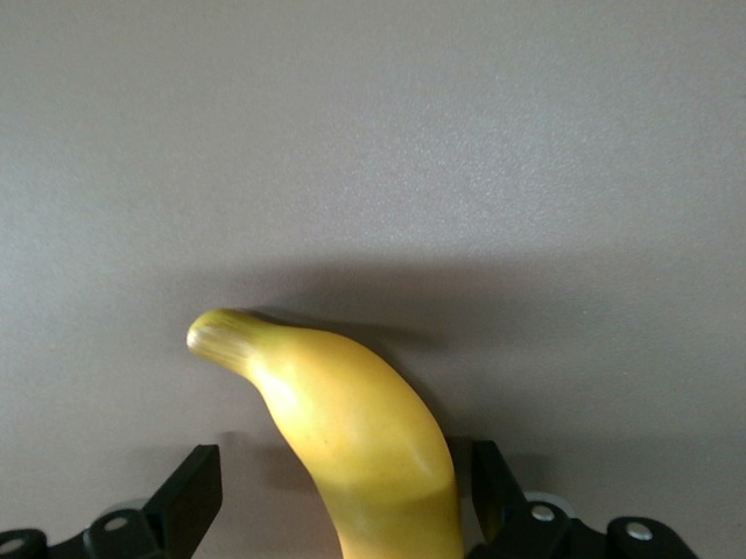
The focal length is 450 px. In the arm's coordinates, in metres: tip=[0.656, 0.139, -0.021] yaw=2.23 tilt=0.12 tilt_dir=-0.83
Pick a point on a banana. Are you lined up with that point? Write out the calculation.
Banana: at (368, 443)
Where the gripper would land: (348, 455)
Gap right in the picture ≈ 0.013 m
Gap up in the picture ≈ 0.023 m
Picture right, in the arm's axes = (cos(yaw), sin(yaw)) = (cos(2.23), sin(2.23)) = (-0.612, 0.790)
Picture up, in the arm's axes = (-sin(yaw), cos(yaw)) = (-0.790, -0.612)
Move = gap right · picture right + gap up · picture up = 0.013 · (-0.612, 0.790) + 0.023 · (-0.790, -0.612) = (-0.026, -0.004) m
Target = tip + move = (0.656, 0.139) + (-0.026, -0.004) = (0.630, 0.135) m
Length of the move = √((-0.026)² + (-0.004)²) = 0.026 m
Lined up (within 0.02 m)? 0.026 ≥ 0.02, so no
